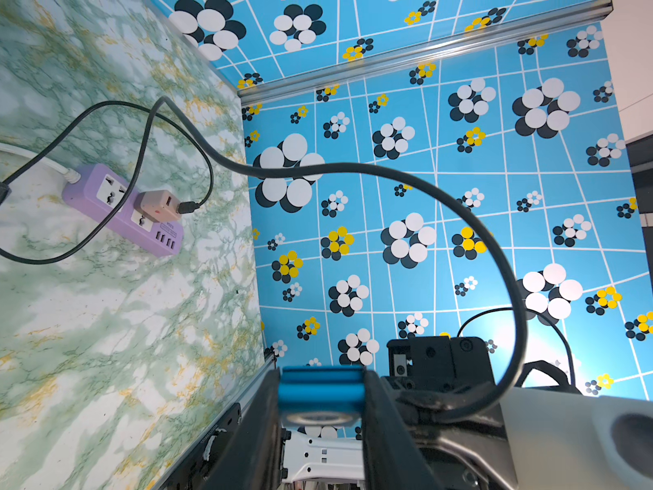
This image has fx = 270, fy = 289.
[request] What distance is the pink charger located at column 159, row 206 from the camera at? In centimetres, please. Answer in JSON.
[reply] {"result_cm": 34.5}
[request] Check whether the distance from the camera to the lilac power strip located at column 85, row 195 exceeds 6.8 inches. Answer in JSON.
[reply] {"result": true}
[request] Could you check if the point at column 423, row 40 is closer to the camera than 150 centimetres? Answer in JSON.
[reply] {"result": true}
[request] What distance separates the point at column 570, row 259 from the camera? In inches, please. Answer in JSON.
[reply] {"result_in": 26.8}
